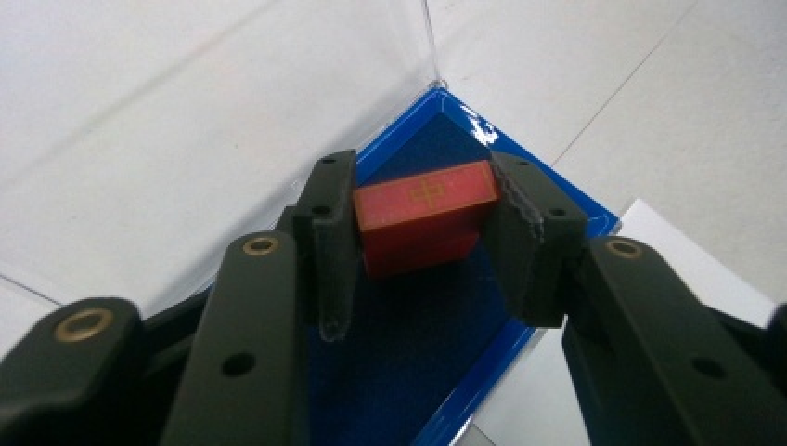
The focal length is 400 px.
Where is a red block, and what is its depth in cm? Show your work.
Position in the image: (422, 212)
Edge pixels: (362, 234), (492, 205)
Size in pixels = sqrt((492 - 362)^2 + (234 - 205)^2) = 133 px
Physical size: about 2.9 cm
Depth = focal length * physical size / size in pixels = 400 * 2.9 / 133 = 8.7 cm
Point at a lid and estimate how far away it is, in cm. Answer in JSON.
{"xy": [179, 103], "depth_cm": 16.7}
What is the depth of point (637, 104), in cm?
17.7
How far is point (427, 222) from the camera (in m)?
0.085
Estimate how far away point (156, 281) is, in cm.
13.9
